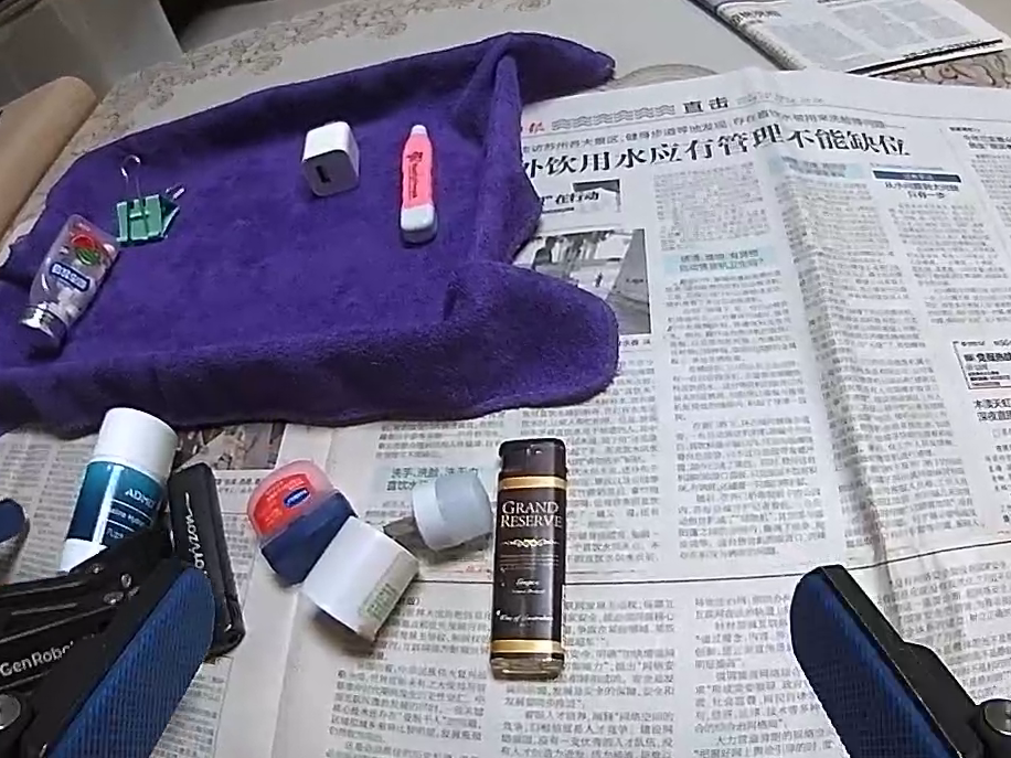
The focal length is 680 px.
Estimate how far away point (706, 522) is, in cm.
21.0
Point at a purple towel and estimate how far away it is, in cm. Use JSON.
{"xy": [277, 300], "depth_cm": 31.1}
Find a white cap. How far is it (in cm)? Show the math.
Position in the image: (363, 574)
Edges: (323, 553), (398, 602)
Size in the image = √((398 - 323)² + (602 - 553)²) = 90 px
Physical size ≈ 2.8 cm
Distance = focal length × physical size / size in the image = 680 × 2.8 / 90 = 21.2 cm
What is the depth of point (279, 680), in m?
0.208
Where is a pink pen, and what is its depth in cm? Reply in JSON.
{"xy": [418, 225], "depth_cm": 30.1}
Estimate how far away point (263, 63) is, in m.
0.504
